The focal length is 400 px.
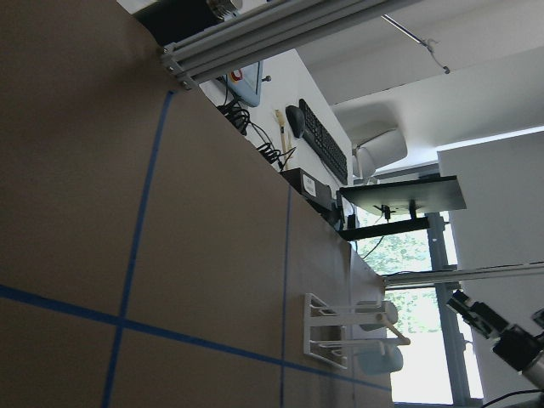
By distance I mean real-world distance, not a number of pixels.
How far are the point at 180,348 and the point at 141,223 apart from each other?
0.607ft

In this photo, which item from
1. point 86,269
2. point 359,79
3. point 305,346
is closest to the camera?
point 86,269

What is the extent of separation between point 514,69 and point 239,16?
7.016 ft

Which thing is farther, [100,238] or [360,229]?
[360,229]

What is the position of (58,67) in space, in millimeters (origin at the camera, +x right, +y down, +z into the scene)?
(-239, -155, 439)

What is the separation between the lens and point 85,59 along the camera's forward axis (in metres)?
0.474

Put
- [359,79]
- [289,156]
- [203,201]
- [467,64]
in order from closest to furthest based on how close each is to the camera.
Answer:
[203,201] < [289,156] < [467,64] < [359,79]

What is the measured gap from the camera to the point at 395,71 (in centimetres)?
232.7

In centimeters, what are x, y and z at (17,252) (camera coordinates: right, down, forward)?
(-24.0, 4.4, 37.1)

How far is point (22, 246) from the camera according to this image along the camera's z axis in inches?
14.80

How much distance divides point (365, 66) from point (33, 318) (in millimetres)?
2411

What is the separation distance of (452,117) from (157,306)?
2473 millimetres

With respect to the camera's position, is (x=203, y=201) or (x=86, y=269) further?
(x=203, y=201)

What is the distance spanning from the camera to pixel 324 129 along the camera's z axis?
164.8cm

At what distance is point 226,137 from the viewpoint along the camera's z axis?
748mm

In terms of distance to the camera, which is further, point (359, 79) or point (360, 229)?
point (359, 79)

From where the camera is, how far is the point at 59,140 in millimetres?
428

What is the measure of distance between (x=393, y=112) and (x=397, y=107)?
0.162 ft

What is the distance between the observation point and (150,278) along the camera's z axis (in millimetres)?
522

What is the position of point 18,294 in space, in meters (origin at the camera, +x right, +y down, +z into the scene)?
(-0.236, 0.082, 0.366)

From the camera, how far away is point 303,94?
1.517 meters

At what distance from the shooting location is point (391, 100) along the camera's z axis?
7.843 feet

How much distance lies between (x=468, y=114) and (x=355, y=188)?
1757 millimetres
